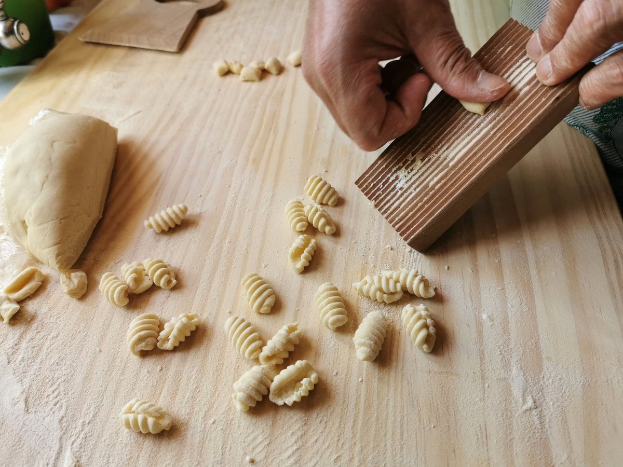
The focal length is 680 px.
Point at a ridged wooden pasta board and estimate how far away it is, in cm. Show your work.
Position in the image: (464, 144)
Edge pixels: (388, 219), (579, 77)
Apparent span = sqrt((579 - 388)**2 + (219 - 77)**2) = 238 px
True span ~ 13.7 cm
Distance = focal length * true span / apparent span = 680 * 13.7 / 238 = 39.1 cm
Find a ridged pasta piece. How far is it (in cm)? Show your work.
Position in the image: (412, 282)
Edge pixels: (383, 271), (434, 293)
Apparent span = sqrt((434 - 383)**2 + (293 - 271)**2) = 56 px
True span ~ 3.3 cm
Distance = focal length * true span / apparent span = 680 * 3.3 / 56 = 40.1 cm
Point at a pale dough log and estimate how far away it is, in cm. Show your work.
Position in the image: (58, 184)
Edge pixels: (41, 261), (74, 114)
Apparent span = sqrt((74 - 41)**2 + (261 - 114)**2) = 151 px
True span ~ 10.0 cm
Distance = focal length * true span / apparent span = 680 * 10.0 / 151 = 45.0 cm
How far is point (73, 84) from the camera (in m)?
0.58
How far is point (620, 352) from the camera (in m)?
0.37
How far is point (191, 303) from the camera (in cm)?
41.8
